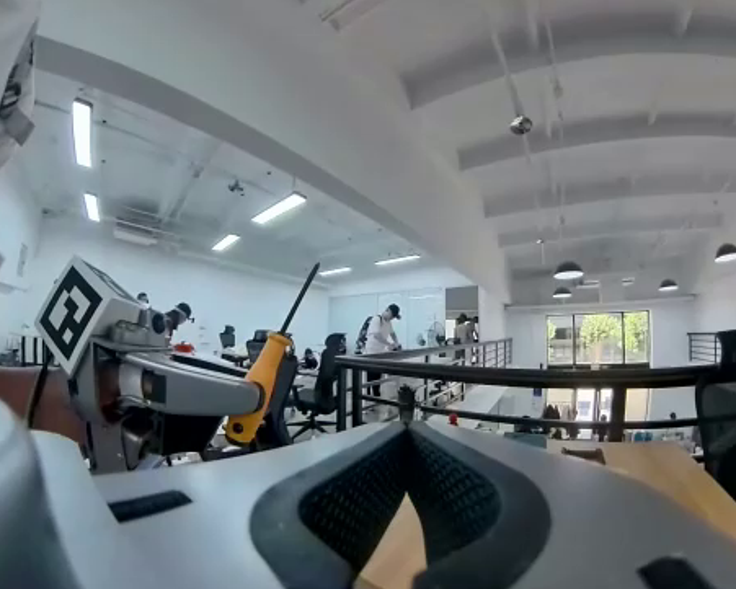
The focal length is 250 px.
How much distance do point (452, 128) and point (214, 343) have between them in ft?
21.806

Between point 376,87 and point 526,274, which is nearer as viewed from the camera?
point 376,87

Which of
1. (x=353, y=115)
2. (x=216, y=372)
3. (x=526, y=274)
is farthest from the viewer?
(x=526, y=274)

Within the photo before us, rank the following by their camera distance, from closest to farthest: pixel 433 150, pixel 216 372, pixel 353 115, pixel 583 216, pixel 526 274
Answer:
pixel 216 372 → pixel 353 115 → pixel 433 150 → pixel 583 216 → pixel 526 274

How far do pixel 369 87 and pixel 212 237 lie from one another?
5.255 metres

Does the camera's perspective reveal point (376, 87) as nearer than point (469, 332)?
Yes

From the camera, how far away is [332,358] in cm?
249.8

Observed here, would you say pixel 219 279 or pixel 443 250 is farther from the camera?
pixel 219 279

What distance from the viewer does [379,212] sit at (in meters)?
2.109

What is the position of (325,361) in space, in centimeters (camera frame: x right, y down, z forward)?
(-44.0, 67.6, 246.1)

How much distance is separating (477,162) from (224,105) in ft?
10.985

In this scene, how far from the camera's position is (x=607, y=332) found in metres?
4.444

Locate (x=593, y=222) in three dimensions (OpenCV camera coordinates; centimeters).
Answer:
(464.8, -158.1, 378.6)

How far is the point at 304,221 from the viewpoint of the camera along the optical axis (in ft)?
17.049

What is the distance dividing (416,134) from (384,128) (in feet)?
2.255

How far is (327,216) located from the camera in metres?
4.958

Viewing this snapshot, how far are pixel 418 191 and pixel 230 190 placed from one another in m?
2.341

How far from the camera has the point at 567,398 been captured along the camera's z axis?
4.876 m

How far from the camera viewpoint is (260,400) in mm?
173

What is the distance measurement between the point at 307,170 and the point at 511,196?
13.441 ft

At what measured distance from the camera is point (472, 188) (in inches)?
152.71

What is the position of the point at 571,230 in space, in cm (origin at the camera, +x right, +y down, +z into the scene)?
(433.9, -143.6, 414.5)

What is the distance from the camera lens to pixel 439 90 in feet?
6.815
